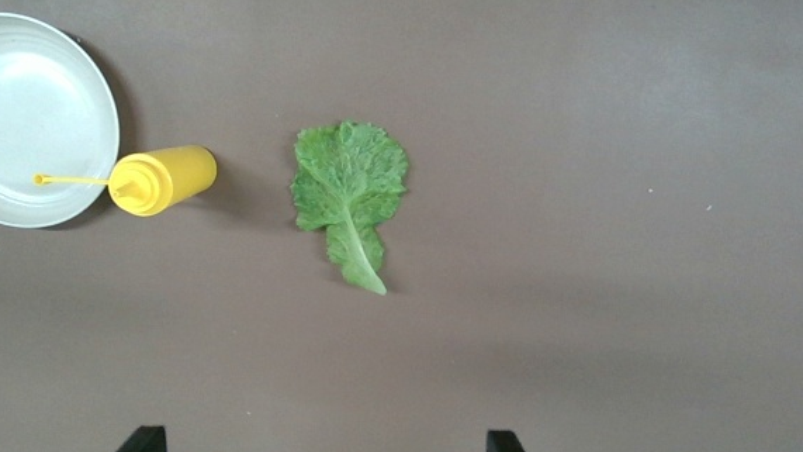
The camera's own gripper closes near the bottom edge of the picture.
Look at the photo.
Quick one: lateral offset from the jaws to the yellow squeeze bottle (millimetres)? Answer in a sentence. I need to move sideways to line up with the yellow squeeze bottle, and the move is 139 mm left.
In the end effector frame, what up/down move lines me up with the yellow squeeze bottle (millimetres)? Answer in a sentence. The gripper's vertical error to the yellow squeeze bottle, expressed in its own frame, is 81 mm up.
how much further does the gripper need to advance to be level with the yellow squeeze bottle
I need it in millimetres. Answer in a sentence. The approach-axis offset between the TCP and the yellow squeeze bottle is 263 mm.
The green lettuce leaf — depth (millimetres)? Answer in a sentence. Measured from the camera, the green lettuce leaf is 530 mm away.
